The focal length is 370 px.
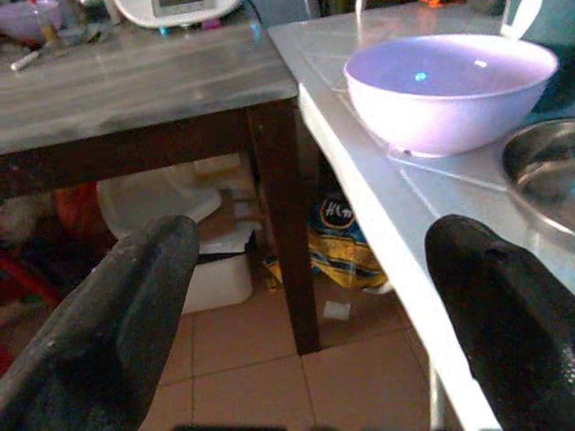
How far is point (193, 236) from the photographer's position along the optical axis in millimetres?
100

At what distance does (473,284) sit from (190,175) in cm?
104.0

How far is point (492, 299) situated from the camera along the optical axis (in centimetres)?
7.1

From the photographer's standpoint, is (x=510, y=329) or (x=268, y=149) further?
(x=268, y=149)

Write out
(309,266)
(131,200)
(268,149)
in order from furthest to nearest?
(131,200) > (309,266) > (268,149)

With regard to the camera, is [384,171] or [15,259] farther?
[15,259]

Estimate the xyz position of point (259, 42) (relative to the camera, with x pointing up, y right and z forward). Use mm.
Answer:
(282, -52, 597)

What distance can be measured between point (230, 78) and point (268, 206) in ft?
0.65

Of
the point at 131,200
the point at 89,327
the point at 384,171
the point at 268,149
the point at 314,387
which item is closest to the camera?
the point at 89,327

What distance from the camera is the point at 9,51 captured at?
0.75 metres

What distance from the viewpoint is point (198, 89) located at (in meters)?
0.47

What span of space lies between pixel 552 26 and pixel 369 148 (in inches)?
6.07

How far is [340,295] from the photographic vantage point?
104.7cm

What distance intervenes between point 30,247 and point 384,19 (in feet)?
3.62

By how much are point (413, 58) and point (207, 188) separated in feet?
2.52

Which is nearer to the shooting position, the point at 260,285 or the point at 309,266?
the point at 309,266

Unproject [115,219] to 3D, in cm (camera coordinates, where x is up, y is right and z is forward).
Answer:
(-1.3, -46.0, 95.5)

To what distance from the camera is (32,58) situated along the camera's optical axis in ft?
2.24

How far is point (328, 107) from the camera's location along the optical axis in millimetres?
382

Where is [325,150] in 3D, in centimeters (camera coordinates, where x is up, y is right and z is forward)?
(6.5, 3.5, 37.0)

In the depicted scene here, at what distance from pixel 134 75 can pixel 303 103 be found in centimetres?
27.7

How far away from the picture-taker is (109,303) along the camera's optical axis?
0.200 feet

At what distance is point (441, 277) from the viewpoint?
92 millimetres
